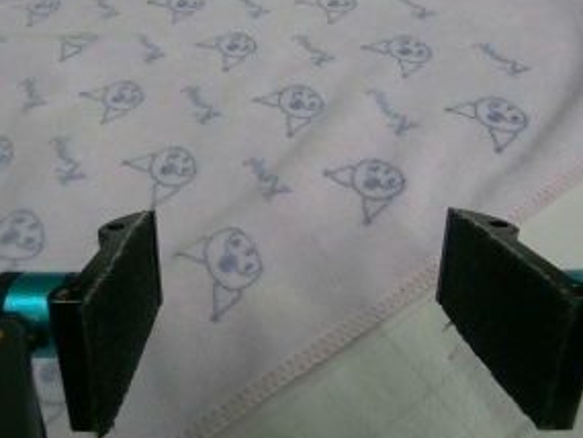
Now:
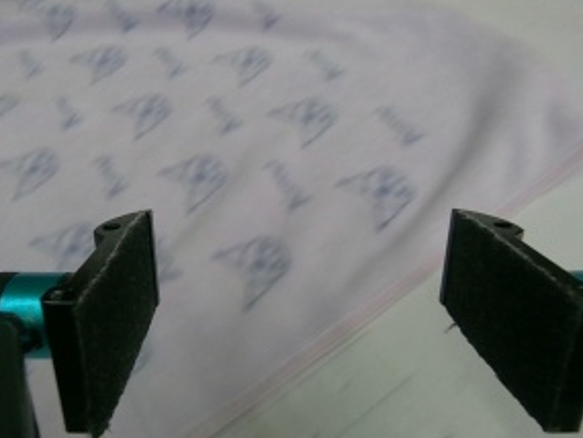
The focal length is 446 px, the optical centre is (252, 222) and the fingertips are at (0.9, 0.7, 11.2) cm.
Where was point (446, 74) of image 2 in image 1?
[547, 12]
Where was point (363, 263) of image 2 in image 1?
[485, 181]
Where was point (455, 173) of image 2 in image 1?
[573, 99]
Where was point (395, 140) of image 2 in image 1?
[500, 71]
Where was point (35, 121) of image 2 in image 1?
[117, 56]
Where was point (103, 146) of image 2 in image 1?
[189, 77]
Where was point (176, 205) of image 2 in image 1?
[275, 129]
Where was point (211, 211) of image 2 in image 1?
[314, 133]
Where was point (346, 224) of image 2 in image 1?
[461, 145]
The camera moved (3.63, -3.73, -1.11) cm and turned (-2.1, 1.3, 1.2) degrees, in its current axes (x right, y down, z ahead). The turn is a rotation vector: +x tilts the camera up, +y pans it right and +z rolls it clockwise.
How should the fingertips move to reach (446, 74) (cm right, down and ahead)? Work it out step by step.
Same point in image 1: (547, 12)
Lens distortion: small
Corrected for the turn = (547, 12) rotated by (2.1, -1.3, -1.2) degrees = (533, -11)
Disparity in x = 533 - 446 = 87 px
Pixels from centre = 533 - 252 = 281 px
Depth = (focal length * move right - pixels from centre * move ahead) / disparity = (446 * 3.63 - 281 * (-1.11)) / 87 = (1618.98 - (-311.91)) / 87 = 1930.89 / 87 = 22.2 cm
Right of the camera = (x - centre x) * depth / focal length = (446 - 252) * 22.2 / 446 = 9.7 cm
Down from the camera = (y - centre y) * depth / focal length = (74 - 222) * 22.2 / 446 = -7.4 cm
Offset = (right, down, depth) - fingertips = (9.7, -7.4, 22.2) - (0.9, 0.7, 11.2) = (8.8, -8.1, 11.0) cm
Between the fingers? no
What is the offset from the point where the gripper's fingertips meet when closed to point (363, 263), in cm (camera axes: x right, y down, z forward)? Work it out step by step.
Same point in image 1: (485, 181)
Lens distortion: small
Corrected for the turn = (485, 181) rotated by (2.1, -1.3, -1.2) degrees = (472, 160)
Disparity in x = 472 - 363 = 109 px
Pixels from centre = 472 - 252 = 220 px
Depth = (focal length * move right - pixels from centre * move ahead) / disparity = (446 * 3.63 - 220 * (-1.11)) / 109 = (1618.98 - (-244.2)) / 109 = 1863.18 / 109 = 17.1 cm
Right of the camera = (x - centre x) * depth / focal length = (363 - 252) * 17.1 / 446 = 4.3 cm
Down from the camera = (y - centre y) * depth / focal length = (263 - 222) * 17.1 / 446 = 1.6 cm
Offset = (right, down, depth) - fingertips = (4.3, 1.6, 17.1) - (0.9, 0.7, 11.2) = (3.4, 0.9, 5.9) cm
Between the fingers? no
